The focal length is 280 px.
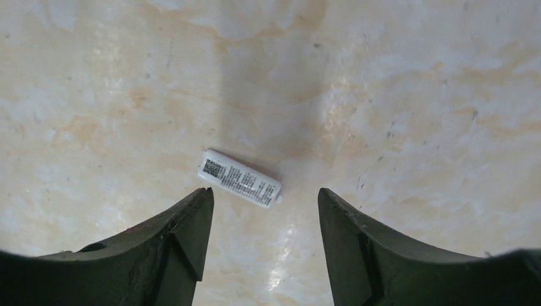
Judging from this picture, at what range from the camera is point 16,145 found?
18.6 centimetres

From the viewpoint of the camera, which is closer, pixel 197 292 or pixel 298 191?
pixel 298 191

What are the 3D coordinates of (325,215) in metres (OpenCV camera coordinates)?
(0.026, 0.029, 0.132)

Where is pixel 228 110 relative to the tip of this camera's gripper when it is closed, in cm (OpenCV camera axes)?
(-2.2, -4.8, 2.3)

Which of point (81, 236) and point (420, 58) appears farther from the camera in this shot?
point (81, 236)

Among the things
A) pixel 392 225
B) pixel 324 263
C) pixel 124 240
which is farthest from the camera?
pixel 324 263

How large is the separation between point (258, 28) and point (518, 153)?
0.614 ft

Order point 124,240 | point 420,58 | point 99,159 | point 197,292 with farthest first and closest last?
point 197,292 > point 99,159 > point 420,58 > point 124,240

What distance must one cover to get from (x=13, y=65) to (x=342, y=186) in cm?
21.9

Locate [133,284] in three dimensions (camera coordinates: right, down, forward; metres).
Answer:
(-0.032, 0.030, 0.064)

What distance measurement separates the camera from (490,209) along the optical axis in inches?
7.97

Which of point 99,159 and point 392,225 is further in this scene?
point 392,225

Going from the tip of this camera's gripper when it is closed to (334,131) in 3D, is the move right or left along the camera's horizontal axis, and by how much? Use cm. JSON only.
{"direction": "right", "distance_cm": 4.5}

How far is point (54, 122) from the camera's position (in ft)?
0.583

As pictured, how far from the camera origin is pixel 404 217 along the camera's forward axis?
0.208m

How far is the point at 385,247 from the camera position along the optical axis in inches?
2.81

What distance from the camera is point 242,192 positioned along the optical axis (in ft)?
0.647

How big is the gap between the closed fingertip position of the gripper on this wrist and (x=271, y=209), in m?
0.061

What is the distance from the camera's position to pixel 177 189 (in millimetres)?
200

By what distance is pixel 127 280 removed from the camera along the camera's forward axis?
6.1cm

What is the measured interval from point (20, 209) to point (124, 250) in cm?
21.6

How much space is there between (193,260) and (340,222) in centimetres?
6.0

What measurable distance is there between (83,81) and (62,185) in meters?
0.086

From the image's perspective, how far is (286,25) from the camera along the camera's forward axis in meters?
0.149

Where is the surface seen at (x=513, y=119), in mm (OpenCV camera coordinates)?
(152, -22, 170)

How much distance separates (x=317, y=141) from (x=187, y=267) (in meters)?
0.111

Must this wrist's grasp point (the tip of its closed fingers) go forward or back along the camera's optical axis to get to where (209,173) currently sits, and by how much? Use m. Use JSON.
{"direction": "forward", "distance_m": 0.043}
